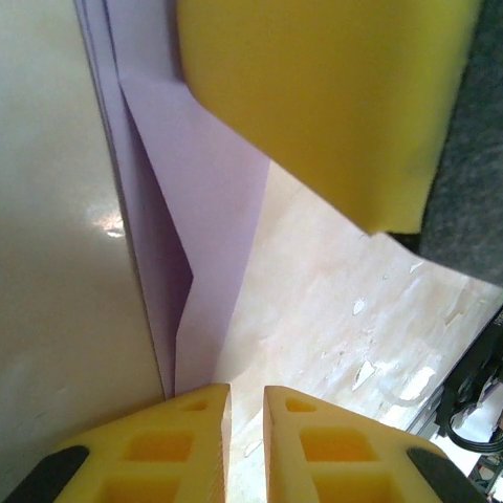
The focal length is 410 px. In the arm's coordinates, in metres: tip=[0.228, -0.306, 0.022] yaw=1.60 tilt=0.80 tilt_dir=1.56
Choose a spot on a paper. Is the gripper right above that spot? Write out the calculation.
Paper: pixel (193, 178)
Going straight down, the gripper lands at: (224, 387)
Gap right in the picture ≈ -0.006 m
Gap up in the picture ≈ 0.053 m
Picture right, in the arm's axes = (cos(yaw), sin(yaw)) = (cos(1.60), sin(1.60)) = (-0.029, 1.000)
Picture up, in the arm's axes = (-sin(yaw), cos(yaw)) = (-1.000, -0.029)
Move = gap right × picture right + gap up × picture up = -0.006 × (-0.029, 1.000) + 0.053 × (-1.000, -0.029) = (-0.053, -0.008) m
Target = tip + move = (0.228, -0.306) + (-0.053, -0.008) = (0.175, -0.314) m
Distance to move = √((-0.053)² + (-0.008)²) = 0.054 m
Lined up (within 0.02 m)? 0.054 ≥ 0.02, so no
